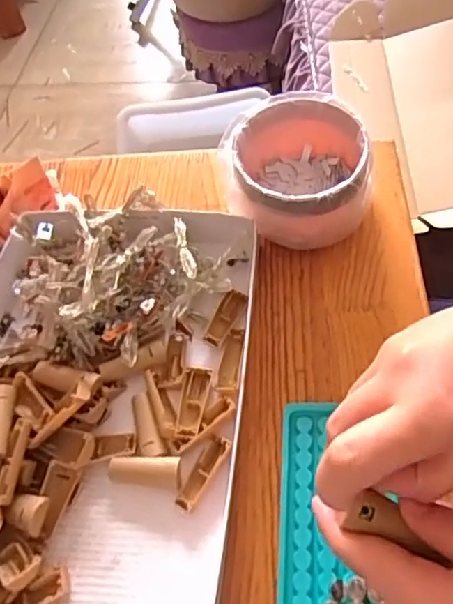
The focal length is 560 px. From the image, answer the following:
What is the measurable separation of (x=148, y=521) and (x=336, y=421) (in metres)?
0.21

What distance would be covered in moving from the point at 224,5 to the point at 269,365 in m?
0.86

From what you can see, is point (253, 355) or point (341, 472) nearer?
point (341, 472)

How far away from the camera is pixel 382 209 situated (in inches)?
19.91

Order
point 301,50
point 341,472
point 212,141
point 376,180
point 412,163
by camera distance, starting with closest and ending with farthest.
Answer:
1. point 341,472
2. point 376,180
3. point 412,163
4. point 301,50
5. point 212,141

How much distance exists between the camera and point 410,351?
0.803 ft

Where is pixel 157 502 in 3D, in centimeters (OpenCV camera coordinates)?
(-4.3, 12.9, 43.3)

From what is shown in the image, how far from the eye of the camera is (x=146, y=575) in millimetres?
419

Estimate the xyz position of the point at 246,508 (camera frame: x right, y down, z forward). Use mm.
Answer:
(17, 131, 418)

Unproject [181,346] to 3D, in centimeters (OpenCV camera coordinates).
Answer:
(-3.2, 2.9, 46.5)

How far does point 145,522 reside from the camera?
16.95 inches

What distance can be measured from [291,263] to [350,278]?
0.172 feet

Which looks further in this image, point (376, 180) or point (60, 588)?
point (376, 180)

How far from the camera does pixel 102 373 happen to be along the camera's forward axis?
459mm

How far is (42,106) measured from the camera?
4.807 feet

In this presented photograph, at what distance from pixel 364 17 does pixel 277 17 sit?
0.41 m

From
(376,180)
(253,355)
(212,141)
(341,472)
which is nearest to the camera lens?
(341,472)

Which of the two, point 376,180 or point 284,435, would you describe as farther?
point 376,180

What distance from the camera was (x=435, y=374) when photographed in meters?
0.24

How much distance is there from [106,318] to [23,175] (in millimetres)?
183

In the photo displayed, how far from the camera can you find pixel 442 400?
23.1 centimetres

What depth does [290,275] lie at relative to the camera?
487 mm

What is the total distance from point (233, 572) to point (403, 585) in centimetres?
16.6
